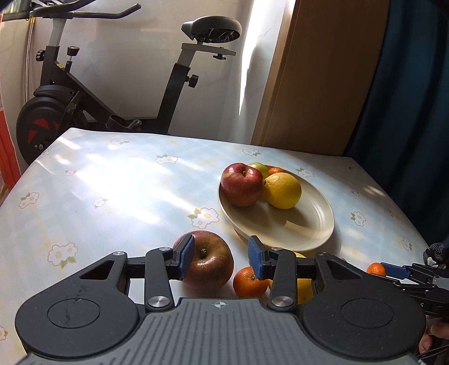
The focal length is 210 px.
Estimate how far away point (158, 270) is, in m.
0.08
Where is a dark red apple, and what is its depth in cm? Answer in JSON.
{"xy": [207, 264], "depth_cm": 18.8}
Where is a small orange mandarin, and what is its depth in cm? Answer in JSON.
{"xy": [248, 282], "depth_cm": 20.6}
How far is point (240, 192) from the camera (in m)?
0.29
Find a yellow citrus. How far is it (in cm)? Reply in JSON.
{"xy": [282, 189], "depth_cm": 31.0}
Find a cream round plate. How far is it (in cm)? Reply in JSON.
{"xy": [306, 224], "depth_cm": 32.3}
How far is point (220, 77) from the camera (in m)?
0.99
